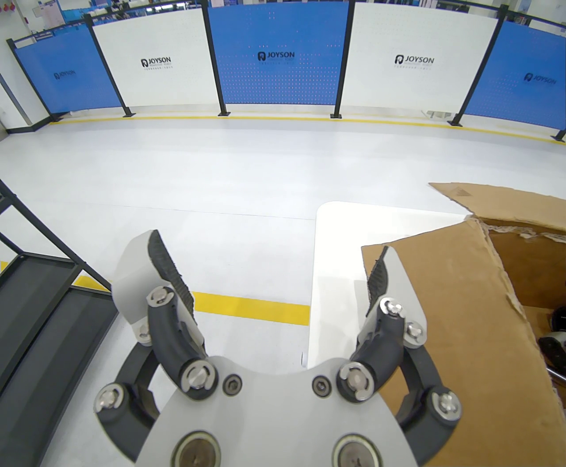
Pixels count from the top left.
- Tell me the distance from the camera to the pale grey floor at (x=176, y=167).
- 1.91 m.
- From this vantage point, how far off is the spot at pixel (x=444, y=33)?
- 1.90 m.
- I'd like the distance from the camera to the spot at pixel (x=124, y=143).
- 2.28 m.
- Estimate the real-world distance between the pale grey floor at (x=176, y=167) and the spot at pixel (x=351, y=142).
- 1.76 m.
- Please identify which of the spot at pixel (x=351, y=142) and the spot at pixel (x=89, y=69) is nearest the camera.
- The spot at pixel (x=351, y=142).
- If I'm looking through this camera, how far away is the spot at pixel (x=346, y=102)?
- 2.51 m.
